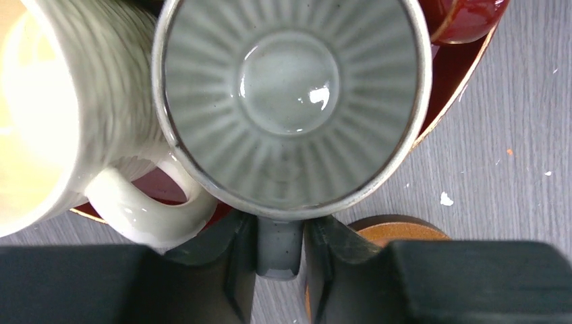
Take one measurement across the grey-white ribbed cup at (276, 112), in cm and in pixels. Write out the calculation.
True span ~ 8.9 cm
Edges: (158, 112), (425, 112)
Span in the image = 425 - 158 = 267 px
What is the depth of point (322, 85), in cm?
13.0
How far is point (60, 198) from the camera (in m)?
0.089
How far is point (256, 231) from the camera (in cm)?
11.6
